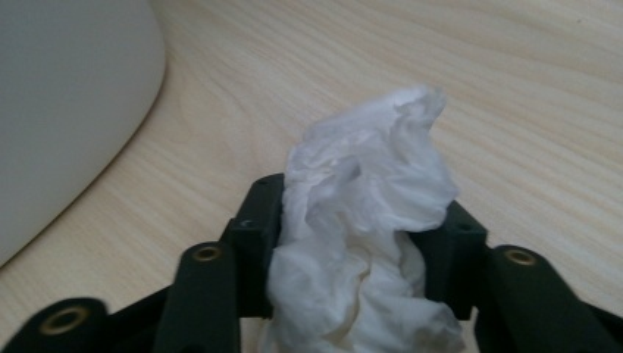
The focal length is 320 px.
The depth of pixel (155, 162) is 126 millimetres.
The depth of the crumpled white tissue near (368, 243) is 81 millimetres.
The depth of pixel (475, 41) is 144 millimetres.
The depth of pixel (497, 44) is 143 millimetres.
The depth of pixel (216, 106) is 135 millimetres.
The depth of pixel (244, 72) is 142 millimetres.
